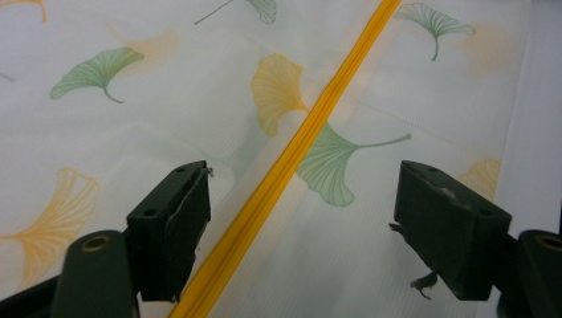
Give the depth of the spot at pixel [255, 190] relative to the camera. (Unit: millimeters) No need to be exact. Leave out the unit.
141
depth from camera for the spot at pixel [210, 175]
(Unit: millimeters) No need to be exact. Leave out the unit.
145
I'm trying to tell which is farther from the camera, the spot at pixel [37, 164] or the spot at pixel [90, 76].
spot at pixel [90, 76]
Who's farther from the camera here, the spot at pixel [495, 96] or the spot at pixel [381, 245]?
spot at pixel [495, 96]
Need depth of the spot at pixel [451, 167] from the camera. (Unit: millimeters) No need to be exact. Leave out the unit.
147
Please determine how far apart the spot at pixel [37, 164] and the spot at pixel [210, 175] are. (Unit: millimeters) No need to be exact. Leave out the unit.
90
